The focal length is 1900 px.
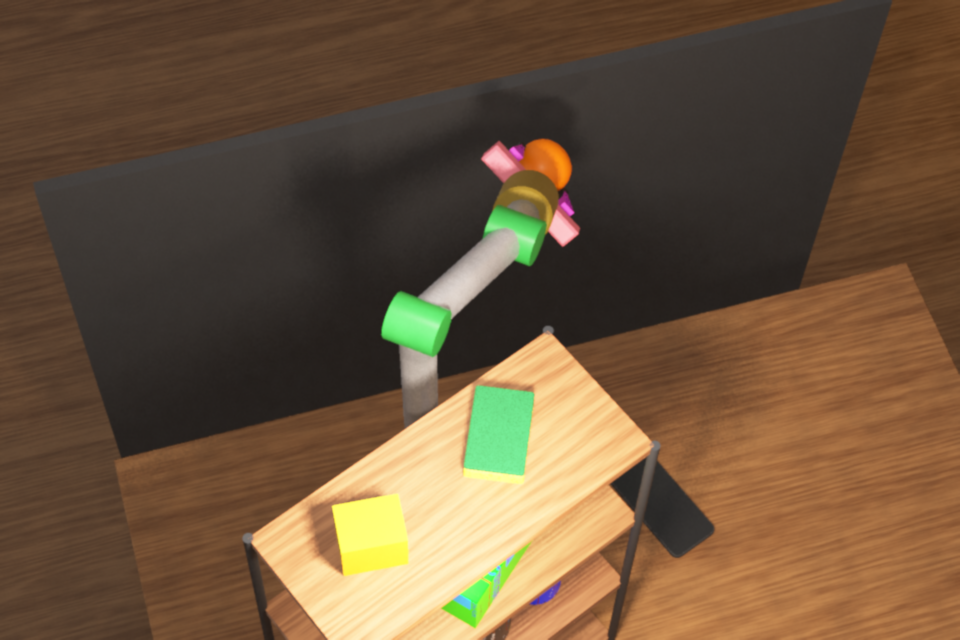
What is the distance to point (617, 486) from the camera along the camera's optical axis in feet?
8.625

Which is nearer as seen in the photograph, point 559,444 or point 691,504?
point 559,444

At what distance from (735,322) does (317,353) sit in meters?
0.700

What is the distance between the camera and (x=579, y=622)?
252.3 centimetres

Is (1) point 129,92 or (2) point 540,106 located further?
(1) point 129,92

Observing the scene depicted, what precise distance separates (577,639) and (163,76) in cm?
184.7

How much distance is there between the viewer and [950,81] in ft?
12.945

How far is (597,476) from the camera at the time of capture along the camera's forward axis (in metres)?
2.004

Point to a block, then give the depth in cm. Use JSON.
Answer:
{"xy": [371, 534], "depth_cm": 190.1}

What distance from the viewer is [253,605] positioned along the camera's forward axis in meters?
2.539

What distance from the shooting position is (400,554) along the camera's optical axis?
6.314ft

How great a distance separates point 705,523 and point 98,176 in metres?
0.941

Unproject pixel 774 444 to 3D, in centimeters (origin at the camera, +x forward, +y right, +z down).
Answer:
(267.6, 41.4, 17.5)

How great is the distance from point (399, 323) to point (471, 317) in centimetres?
104.0

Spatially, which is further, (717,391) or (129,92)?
(129,92)

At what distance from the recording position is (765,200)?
3.062m

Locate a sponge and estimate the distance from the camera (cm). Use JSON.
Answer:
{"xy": [499, 434], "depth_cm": 199.8}

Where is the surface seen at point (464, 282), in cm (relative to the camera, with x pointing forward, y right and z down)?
(213.5, -1.7, -4.2)

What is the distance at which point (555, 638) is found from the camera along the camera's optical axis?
2511 millimetres
